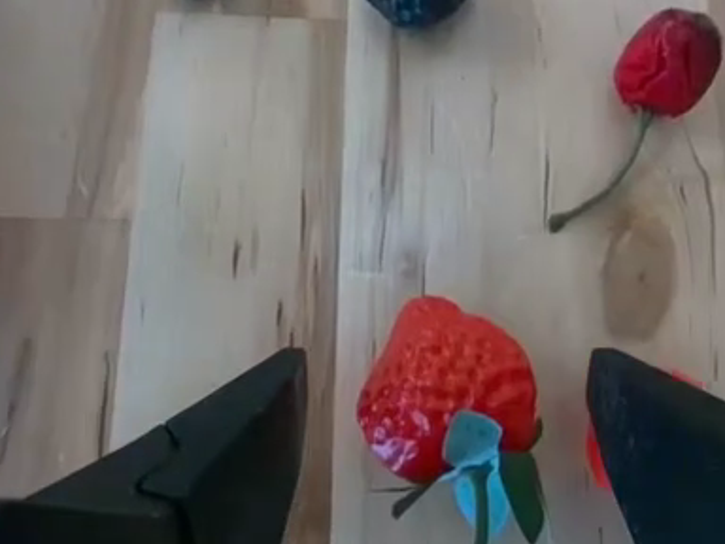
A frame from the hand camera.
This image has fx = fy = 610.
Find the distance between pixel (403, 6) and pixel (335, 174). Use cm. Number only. 3.9
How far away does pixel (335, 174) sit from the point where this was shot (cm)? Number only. 13.6
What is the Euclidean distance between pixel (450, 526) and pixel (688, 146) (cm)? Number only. 10.1
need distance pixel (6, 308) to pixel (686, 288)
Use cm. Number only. 14.4
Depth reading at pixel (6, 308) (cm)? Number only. 12.9
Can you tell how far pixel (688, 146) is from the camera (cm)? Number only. 13.7
